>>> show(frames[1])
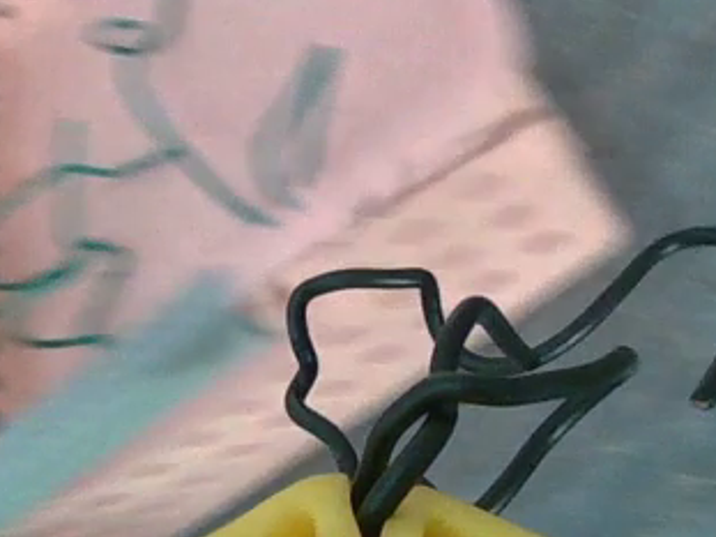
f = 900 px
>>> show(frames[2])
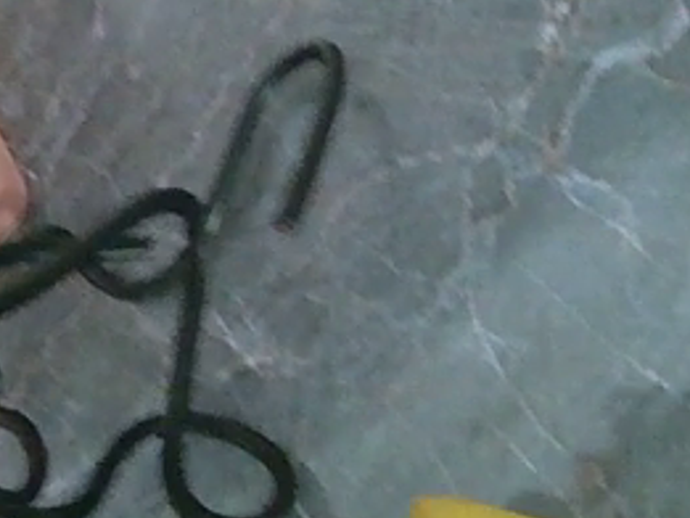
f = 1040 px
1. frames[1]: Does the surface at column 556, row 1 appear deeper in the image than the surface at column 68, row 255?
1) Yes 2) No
2
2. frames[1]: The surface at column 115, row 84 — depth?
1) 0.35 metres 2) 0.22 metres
1
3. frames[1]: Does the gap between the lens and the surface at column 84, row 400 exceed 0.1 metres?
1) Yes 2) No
1
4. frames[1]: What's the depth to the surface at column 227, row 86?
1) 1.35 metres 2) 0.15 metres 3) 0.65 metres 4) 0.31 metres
4
